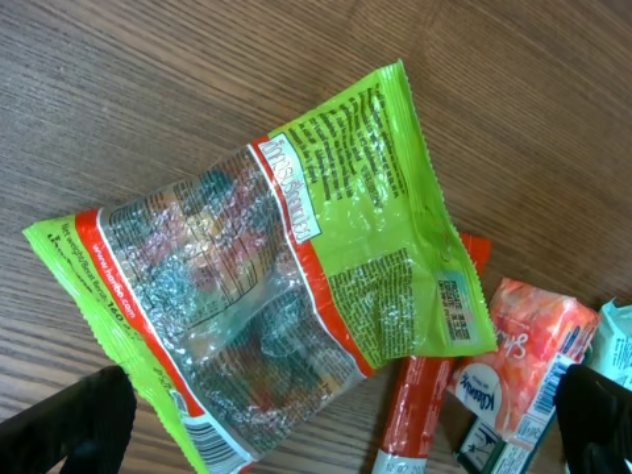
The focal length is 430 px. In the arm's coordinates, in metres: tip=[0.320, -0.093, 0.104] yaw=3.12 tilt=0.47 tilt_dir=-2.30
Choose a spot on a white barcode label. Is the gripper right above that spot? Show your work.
White barcode label: at (540, 408)
Where the gripper would land: (276, 294)
Gap right in the picture ≈ 0.118 m
Gap up in the picture ≈ -0.056 m
Picture right, in the arm's axes = (cos(yaw), sin(yaw)) = (cos(3.12), sin(3.12)) = (-1.000, 0.022)
Picture up, in the arm's axes = (-sin(yaw), cos(yaw)) = (-0.022, -1.000)
Move = gap right × picture right + gap up × picture up = 0.118 × (-1.000, 0.022) + (-0.056) × (-0.022, -1.000) = (-0.117, 0.059) m
New position = tip + move = (0.320, -0.093) + (-0.117, 0.059) = (0.203, -0.034) m
Distance to move = √((-0.117)² + 0.059²) = 0.131 m
Lined up (within 0.02 m)? 0.131 ≥ 0.02, so no
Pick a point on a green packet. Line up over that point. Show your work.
Green packet: at (277, 275)
Where the gripper would land: (276, 294)
Gap right in the picture ≈ 0.001 m
Gap up in the picture ≈ 0.008 m
Picture right, in the arm's axes = (cos(yaw), sin(yaw)) = (cos(3.12), sin(3.12)) = (-1.000, 0.022)
Picture up, in the arm's axes = (-sin(yaw), cos(yaw)) = (-0.022, -1.000)
Move = gap right × picture right + gap up × picture up = 0.001 × (-1.000, 0.022) + 0.008 × (-0.022, -1.000) = (-0.001, -0.008) m
New position = tip + move = (0.320, -0.093) + (-0.001, -0.008) = (0.319, -0.101) m
Distance to move = √((-0.001)² + (-0.008)²) = 0.008 m
Lined up to begin with (within 0.02 m)? 0.008 < 0.02, so yes
